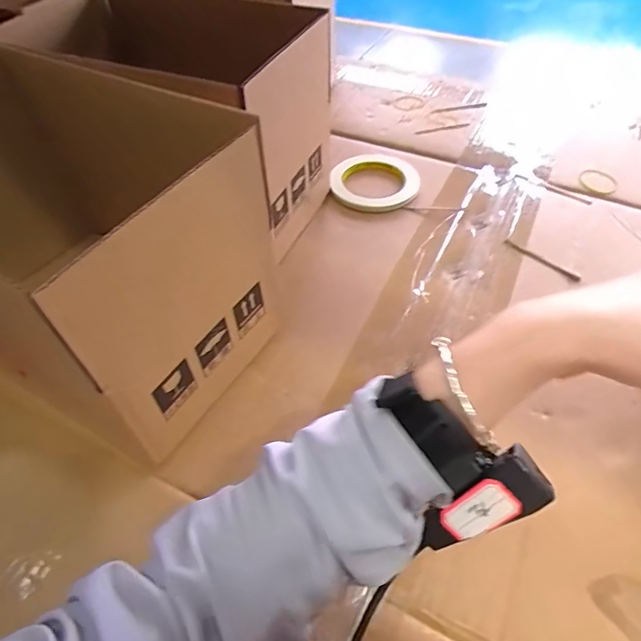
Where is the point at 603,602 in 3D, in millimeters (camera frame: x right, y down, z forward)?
(181, 180, 305)

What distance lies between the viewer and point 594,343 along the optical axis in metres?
0.21

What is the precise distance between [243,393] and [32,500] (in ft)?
0.58

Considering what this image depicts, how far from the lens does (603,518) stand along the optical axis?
337 millimetres

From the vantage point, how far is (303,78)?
444mm

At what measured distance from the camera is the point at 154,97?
34.2cm

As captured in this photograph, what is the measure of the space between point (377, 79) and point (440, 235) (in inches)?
18.19

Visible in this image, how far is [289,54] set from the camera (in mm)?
400

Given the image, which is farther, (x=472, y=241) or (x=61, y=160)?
(x=472, y=241)

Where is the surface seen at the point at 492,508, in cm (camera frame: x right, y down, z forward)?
(8.8, 9.6, 24.4)

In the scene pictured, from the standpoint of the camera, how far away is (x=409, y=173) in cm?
61.1

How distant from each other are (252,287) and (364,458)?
0.19 meters

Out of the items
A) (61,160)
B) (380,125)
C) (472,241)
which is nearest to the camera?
(61,160)

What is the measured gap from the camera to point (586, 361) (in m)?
0.22

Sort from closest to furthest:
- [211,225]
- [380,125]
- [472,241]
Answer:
[211,225]
[472,241]
[380,125]

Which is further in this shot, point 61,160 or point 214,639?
point 61,160

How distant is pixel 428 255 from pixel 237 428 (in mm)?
277

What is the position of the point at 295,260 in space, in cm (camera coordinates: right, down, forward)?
(-2.6, -6.3, 49.7)

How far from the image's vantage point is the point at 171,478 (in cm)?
37.2

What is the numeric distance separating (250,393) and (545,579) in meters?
0.25

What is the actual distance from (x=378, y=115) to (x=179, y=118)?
17.51 inches

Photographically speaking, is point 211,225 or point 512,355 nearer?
point 512,355

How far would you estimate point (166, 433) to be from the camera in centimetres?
35.1
